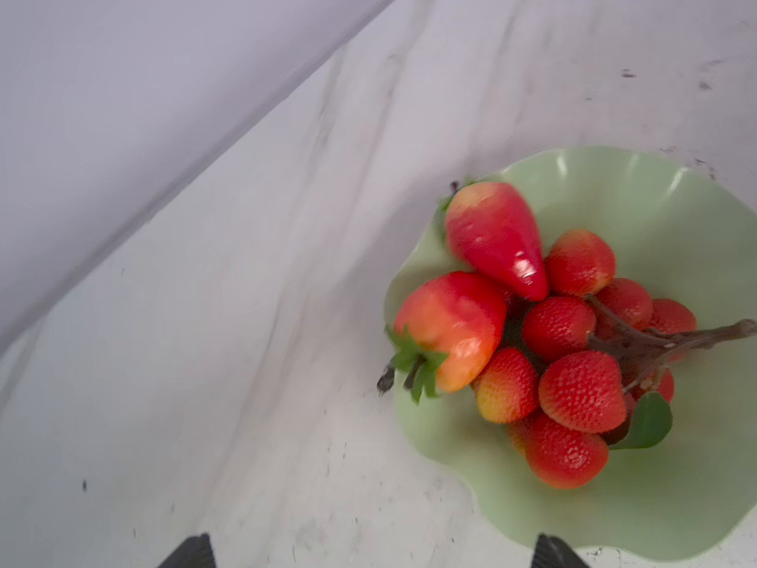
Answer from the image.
Question: Of the two objects the orange-yellow fruit located at 506,386 and the fruit bowl located at 673,495, which is at the greater distance from the gripper's fingertips?
A) the fruit bowl
B) the orange-yellow fruit
Answer: A

Question: Does the gripper undershoot the strawberry located at 493,238 with its fingertips when it advances 300 mm in its pointing direction?
A) Yes
B) No
Answer: B

Question: The strawberry located at 493,238 stays put; if you carried the fruit bowl located at 673,495 there, would you move it right or left across the image?
A) left
B) right
Answer: A

Question: The strawberry located at 493,238 won't move. To reach it, does the orange-yellow fruit located at 506,386 go up or down in the image?
A) down
B) up
Answer: B

